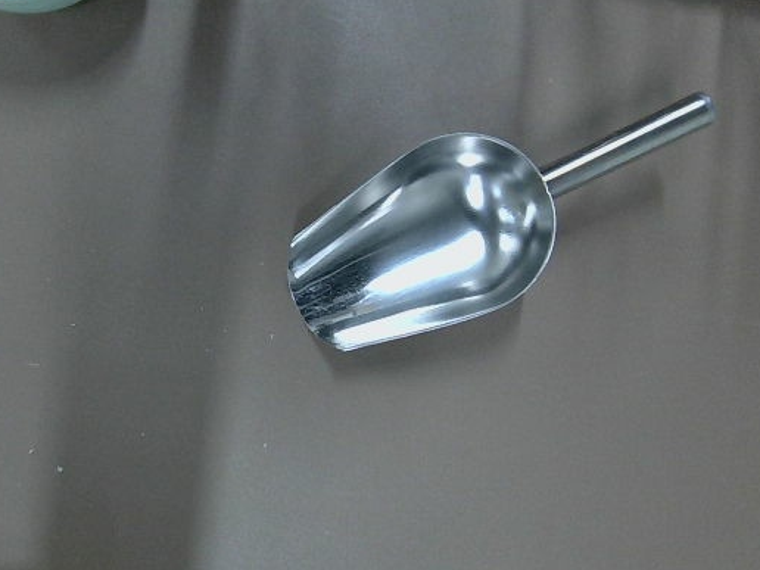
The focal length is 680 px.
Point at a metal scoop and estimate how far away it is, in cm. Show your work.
Position in the image: (444, 239)
Opposite edges: (463, 134), (542, 269)
Span in pixels = √((542 - 463)² + (269 - 134)²) = 156 px
Actual span ≈ 8.4 cm
Depth = focal length × actual span / span in pixels = 680 × 8.4 / 156 = 36.6 cm
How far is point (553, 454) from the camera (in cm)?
39.8
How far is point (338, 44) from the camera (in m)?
0.406
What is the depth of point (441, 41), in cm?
40.8
